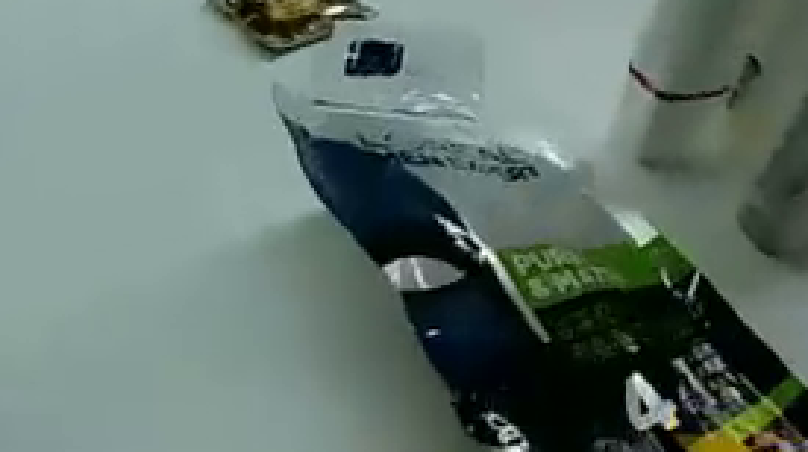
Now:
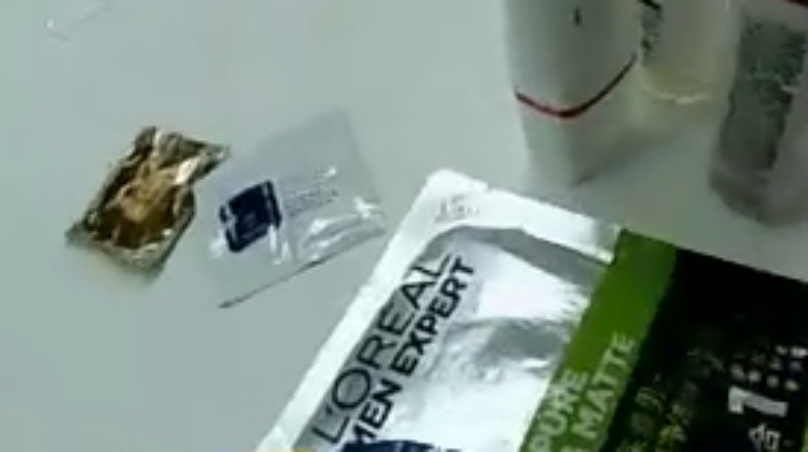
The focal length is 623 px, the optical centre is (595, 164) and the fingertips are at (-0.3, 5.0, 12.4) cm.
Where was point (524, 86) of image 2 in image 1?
[639, 61]
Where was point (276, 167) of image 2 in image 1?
[412, 41]
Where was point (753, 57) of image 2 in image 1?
out of view
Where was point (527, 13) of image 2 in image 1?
[671, 1]
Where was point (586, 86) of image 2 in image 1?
[684, 84]
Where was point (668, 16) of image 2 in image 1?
[762, 76]
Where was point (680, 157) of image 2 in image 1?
[721, 196]
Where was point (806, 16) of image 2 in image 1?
out of view
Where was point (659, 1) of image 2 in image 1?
[761, 62]
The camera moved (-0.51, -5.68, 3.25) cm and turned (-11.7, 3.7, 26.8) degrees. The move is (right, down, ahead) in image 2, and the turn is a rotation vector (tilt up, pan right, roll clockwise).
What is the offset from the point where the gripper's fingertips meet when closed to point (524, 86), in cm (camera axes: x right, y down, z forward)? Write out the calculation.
Match in image 1: (639, 61)
Lens distortion: small
Without the rotation = (639, 61) rotated by (11.7, -3.7, -26.8) degrees = (517, -72)
Disparity in y = -72 - 86 = -158 px
Pixels from centre = -72 - 164 = -236 px
Depth = (focal length · move down - pixels from centre · move ahead) / disparity = (623 · (-5.68) - (-236) · 3.25) / (-158) = (-3538.64 - (-767)) / (-158) = -2771.64 / (-158) = 17.5 cm
Right of the camera = (x - centre x) · depth / focal length = (524 - 595) · 17.5 / 623 = -2.0 cm
Down from the camera = (y - centre y) · depth / focal length = (86 - 164) · 17.5 / 623 = -2.2 cm
From the fingertips = (right, down, depth) - fingertips = (-2.0, -2.2, 17.5) - (-0.3, 5.0, 12.4) = (-1.7, -7.2, 5.1) cm
Between the fingers? no
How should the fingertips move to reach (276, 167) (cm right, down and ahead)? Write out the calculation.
Match in image 1: (412, 41)
Lens distortion: significant, but it mostly cancels in the depth
Without the rotation = (412, 41) rotated by (11.7, -3.7, -26.8) degrees = (289, 17)
Disparity in y = 17 - 167 = -150 px
Pixels from centre = 17 - 164 = -147 px
Depth = (focal length · move down - pixels from centre · move ahead) / disparity = (623 · (-5.68) - (-147) · 3.25) / (-150) = (-3538.64 - (-477.75)) / (-150) = -3060.89 / (-150) = 20.4 cm
Right of the camera ≈ -11.6 cm
Down from the camera ≈ 0.1 cm
From the fingertips = (right, down, depth) - fingertips = (-11.6, 0.1, 20.4) - (-0.3, 5.0, 12.4) = (-11.3, -4.9, 8.0) cm
Between the fingers? no
